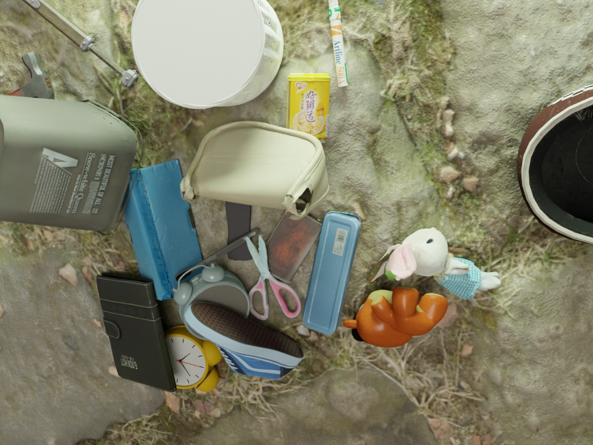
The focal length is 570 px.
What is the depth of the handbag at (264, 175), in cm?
85.5
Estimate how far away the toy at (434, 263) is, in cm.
90.0
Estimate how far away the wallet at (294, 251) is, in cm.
97.3
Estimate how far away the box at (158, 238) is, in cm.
100.0
